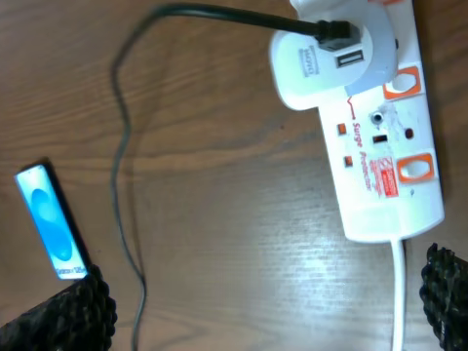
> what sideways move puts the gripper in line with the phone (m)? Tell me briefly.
Best guess: 0.279 metres to the left.
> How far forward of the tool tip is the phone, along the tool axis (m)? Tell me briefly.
Roughly 0.284 metres.
